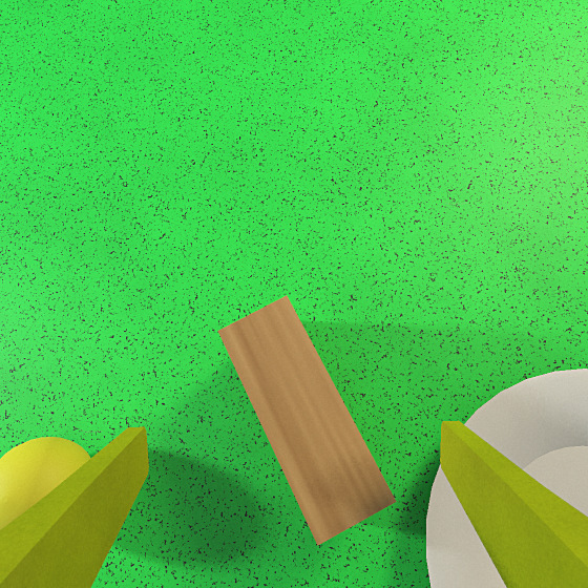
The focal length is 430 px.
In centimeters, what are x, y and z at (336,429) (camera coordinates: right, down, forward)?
(1.5, 4.9, 15.5)

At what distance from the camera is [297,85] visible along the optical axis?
10.02 inches

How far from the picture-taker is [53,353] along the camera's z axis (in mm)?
221

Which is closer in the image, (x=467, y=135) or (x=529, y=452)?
(x=529, y=452)

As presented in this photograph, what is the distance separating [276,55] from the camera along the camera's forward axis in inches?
10.31

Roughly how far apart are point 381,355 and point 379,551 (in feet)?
0.279

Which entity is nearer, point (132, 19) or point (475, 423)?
point (475, 423)

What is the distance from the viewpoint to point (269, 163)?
24.1cm

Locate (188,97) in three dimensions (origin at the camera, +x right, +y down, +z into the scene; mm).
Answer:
(-64, -119, 258)

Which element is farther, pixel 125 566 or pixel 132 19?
pixel 132 19

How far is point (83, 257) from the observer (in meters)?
0.234

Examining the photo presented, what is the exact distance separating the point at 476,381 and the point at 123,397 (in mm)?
171

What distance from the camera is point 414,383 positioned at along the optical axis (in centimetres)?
20.3

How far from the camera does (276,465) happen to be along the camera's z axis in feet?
0.648

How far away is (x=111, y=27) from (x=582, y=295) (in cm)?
32.0

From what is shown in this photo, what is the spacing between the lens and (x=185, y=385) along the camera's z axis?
0.691 ft

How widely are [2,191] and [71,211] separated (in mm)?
47
